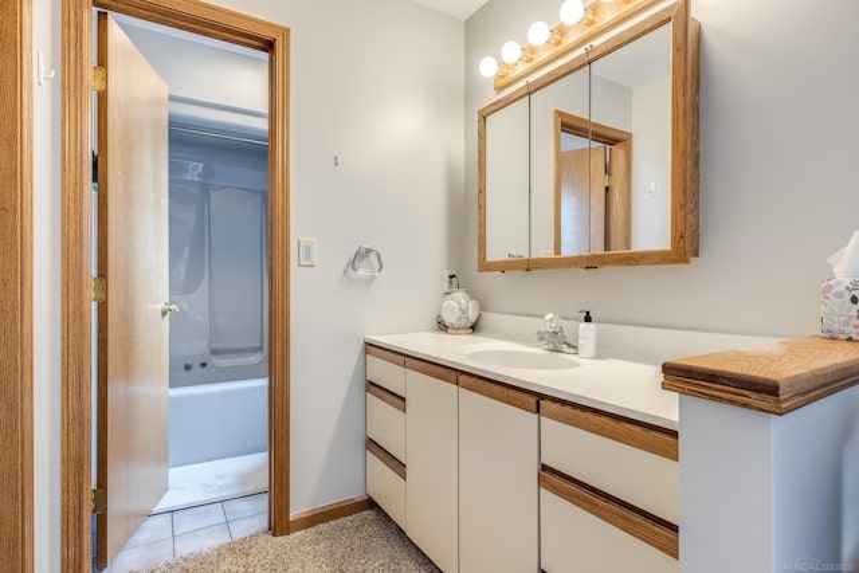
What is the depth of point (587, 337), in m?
1.444
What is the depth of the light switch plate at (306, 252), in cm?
181.2
